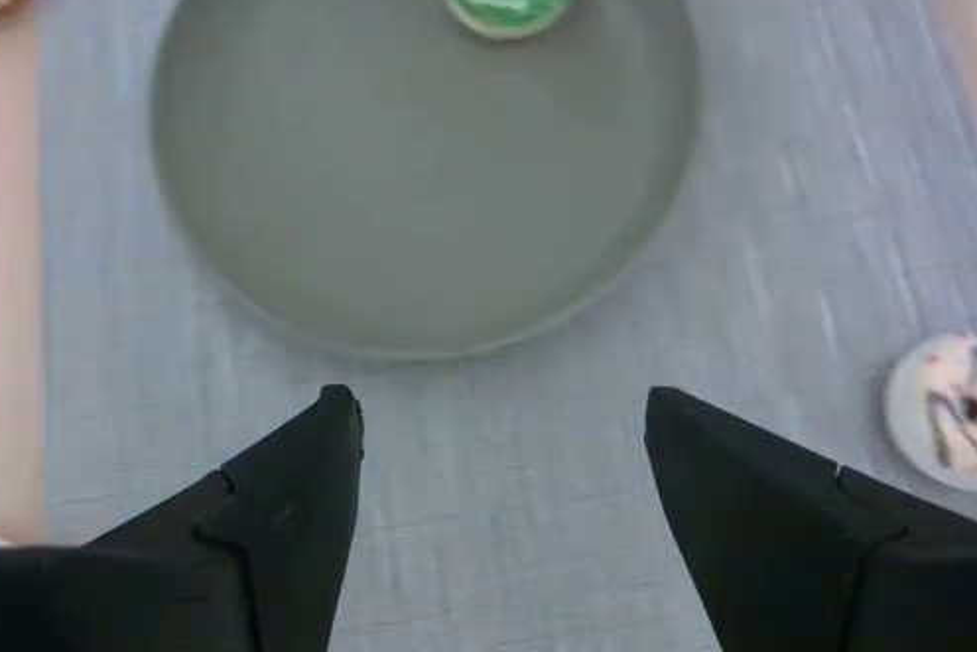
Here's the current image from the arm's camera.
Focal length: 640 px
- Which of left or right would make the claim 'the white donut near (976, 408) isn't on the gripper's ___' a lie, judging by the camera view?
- right
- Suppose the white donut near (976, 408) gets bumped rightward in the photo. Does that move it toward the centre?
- no
